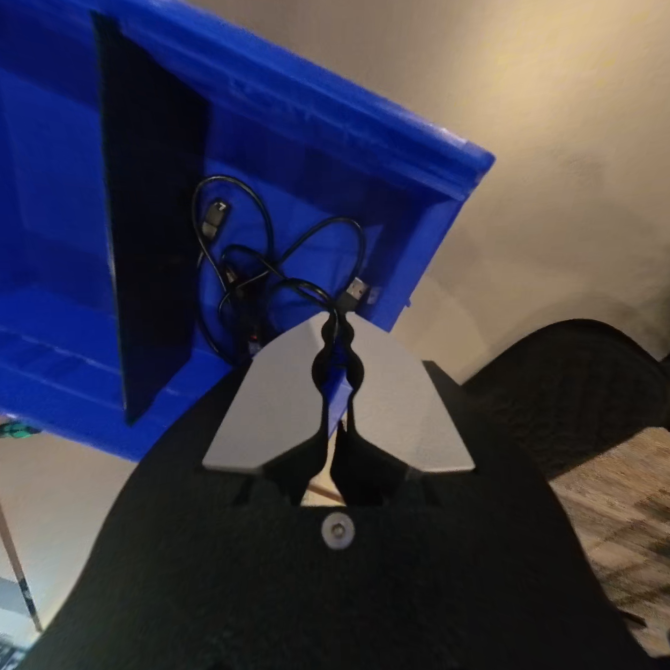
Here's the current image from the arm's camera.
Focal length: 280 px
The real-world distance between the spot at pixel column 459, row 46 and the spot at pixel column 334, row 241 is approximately 11.7 cm.
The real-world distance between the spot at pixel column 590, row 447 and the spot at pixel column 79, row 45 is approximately 44.7 cm.
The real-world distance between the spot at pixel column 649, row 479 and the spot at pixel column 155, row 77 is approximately 184.2 cm.
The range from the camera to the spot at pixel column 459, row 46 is 14.6 cm.
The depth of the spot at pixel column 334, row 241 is 19.6 cm.
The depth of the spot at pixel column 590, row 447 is 23.2 cm.
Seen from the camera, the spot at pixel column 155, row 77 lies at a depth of 12.1 cm.
